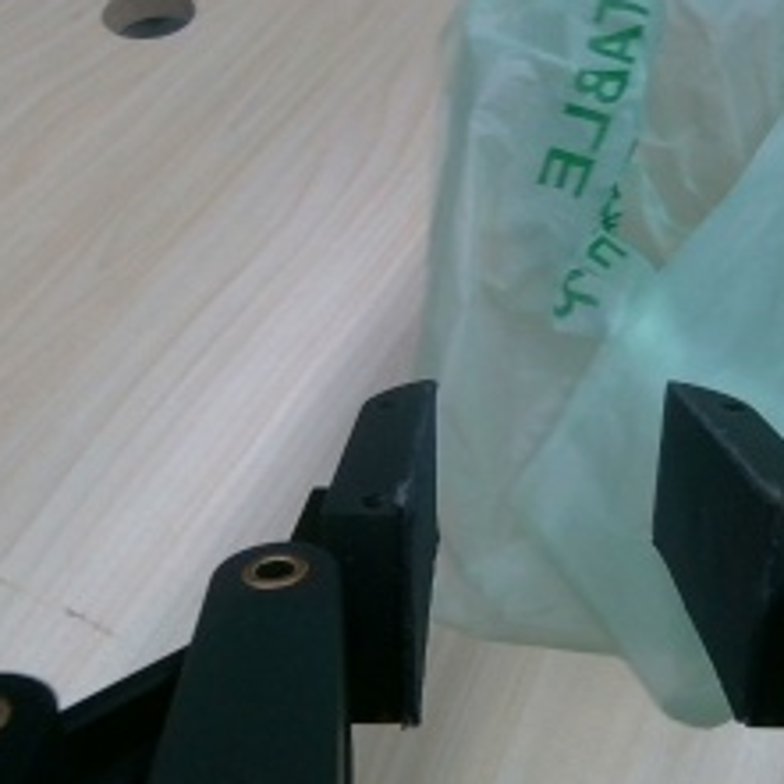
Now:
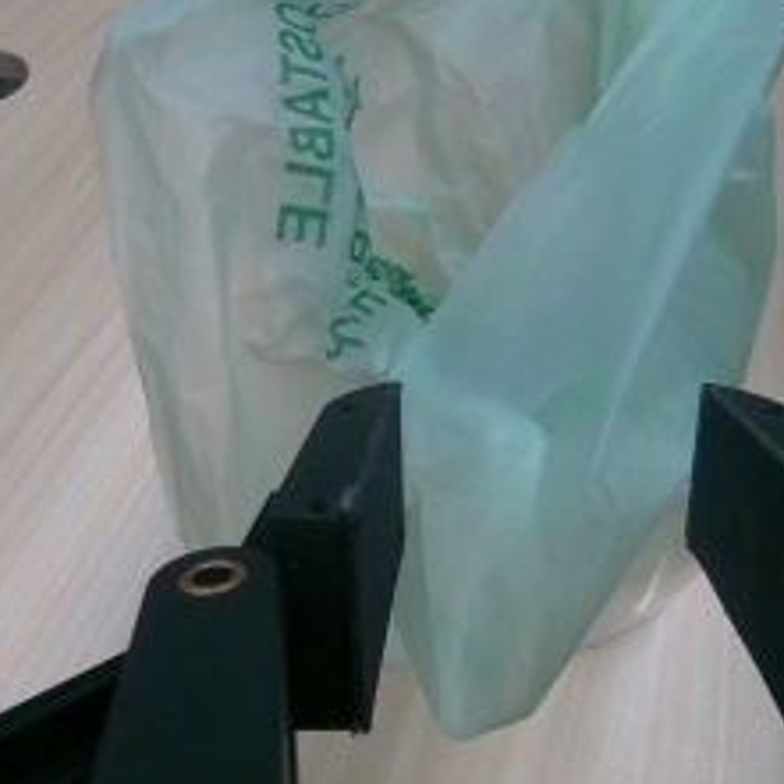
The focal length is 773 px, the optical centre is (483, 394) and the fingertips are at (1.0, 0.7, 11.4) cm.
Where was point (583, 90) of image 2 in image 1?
out of view
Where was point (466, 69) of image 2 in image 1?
[699, 6]
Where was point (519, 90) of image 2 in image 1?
[756, 32]
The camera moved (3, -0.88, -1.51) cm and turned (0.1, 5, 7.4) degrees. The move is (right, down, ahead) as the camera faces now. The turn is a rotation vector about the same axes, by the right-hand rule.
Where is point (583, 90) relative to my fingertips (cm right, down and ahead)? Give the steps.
Same point in image 1: out of view, so can't triangulate
Estimated depth ~ 21.1 cm
Right of the camera = (x - centre x) * depth / focal length = (583 - 483) * 21.1 / 773 = 2.7 cm
Down from the camera = (y - centre y) * depth / focal length = (90 - 394) * 21.1 / 773 = -8.3 cm
Offset = (right, down, depth) - fingertips = (2.7, -8.3, 21.1) - (1.0, 0.7, 11.4) = (1.7, -9.0, 9.7) cm
If I closed now, would that point be between the fingertips? no
